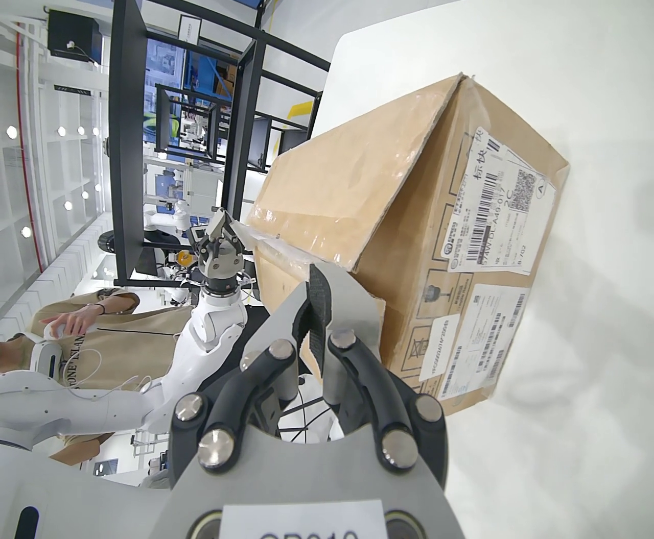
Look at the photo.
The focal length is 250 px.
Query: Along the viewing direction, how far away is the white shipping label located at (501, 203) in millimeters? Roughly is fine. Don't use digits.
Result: one hundred sixty millimetres
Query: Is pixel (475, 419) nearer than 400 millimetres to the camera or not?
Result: yes
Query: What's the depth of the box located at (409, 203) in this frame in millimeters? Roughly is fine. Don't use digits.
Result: one hundred forty-eight millimetres
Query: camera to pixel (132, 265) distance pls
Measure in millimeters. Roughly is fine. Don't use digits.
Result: eight hundred six millimetres
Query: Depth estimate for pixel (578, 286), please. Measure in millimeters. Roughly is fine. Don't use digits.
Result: one hundred eighty-eight millimetres
